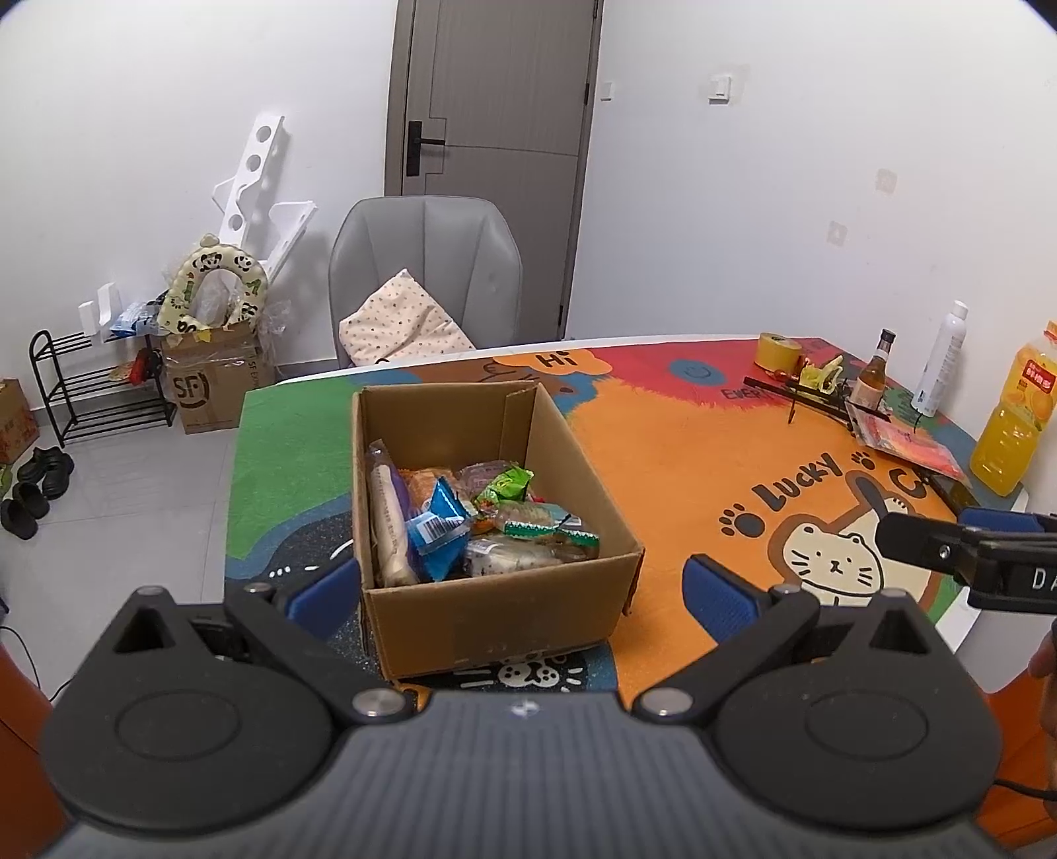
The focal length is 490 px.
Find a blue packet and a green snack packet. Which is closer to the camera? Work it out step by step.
Blue packet: at (438, 532), depth ~ 31.0 cm
Green snack packet: at (508, 487), depth ~ 37.7 cm
Compare the depths: 31.0 < 37.7
Closer: blue packet
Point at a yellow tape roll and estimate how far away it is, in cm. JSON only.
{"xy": [776, 353], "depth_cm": 75.5}
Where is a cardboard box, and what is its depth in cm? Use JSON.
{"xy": [552, 610], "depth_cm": 26.7}
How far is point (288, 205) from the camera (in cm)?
151.8
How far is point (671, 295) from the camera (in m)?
1.619
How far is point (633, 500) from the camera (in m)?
0.463
